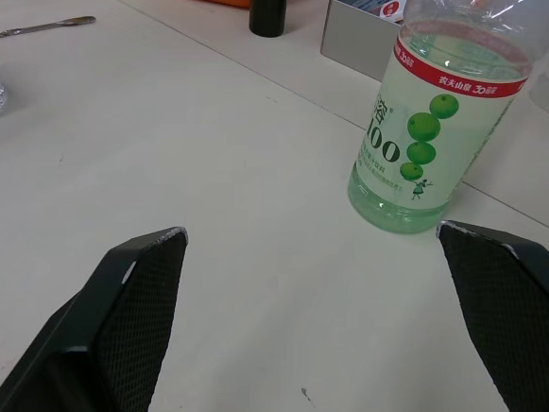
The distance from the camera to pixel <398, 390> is 15.8cm.
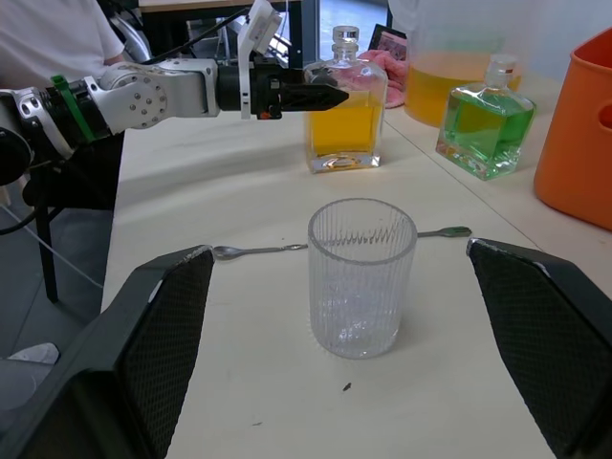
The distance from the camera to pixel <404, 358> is 26.9cm.
